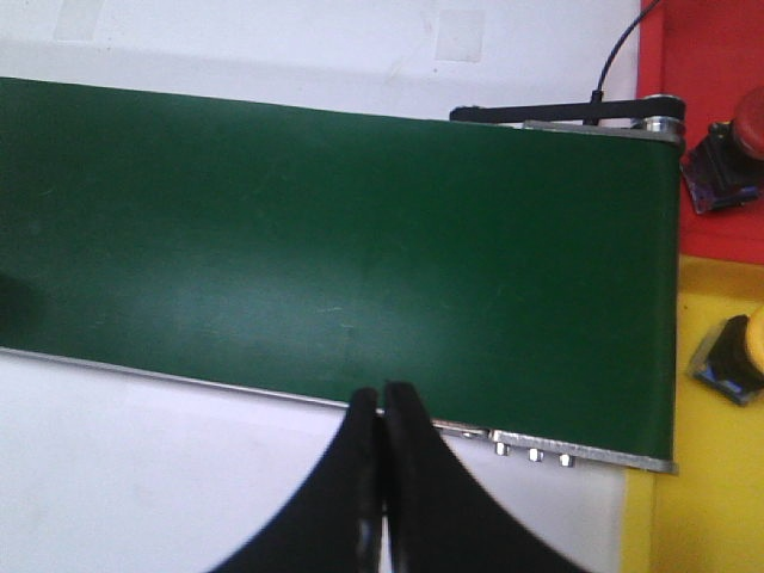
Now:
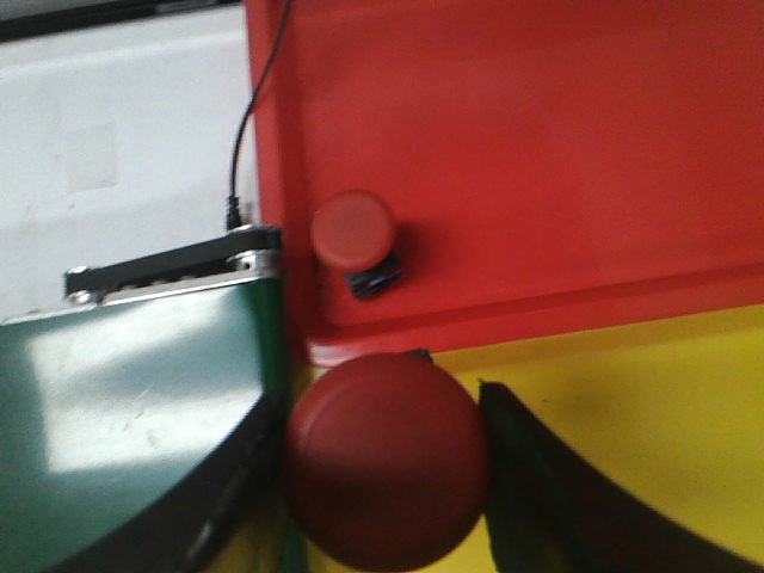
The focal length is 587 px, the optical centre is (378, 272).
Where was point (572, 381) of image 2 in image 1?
out of view
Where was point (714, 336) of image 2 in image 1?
out of view
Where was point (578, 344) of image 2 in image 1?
out of view
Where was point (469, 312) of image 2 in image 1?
out of view
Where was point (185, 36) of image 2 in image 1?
out of view
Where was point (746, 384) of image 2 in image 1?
out of view
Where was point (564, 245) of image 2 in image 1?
out of view
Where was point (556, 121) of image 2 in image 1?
out of view
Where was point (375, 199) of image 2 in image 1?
out of view
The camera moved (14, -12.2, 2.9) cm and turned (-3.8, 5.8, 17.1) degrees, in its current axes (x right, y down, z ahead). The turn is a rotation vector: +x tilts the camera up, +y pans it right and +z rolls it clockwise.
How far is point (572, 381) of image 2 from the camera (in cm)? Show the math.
Match in image 1: out of view, so can't triangulate
Depth by eye ≈ 31.5 cm
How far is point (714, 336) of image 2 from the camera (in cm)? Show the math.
Match in image 1: out of view, so can't triangulate
Depth by eye ≈ 31.5 cm
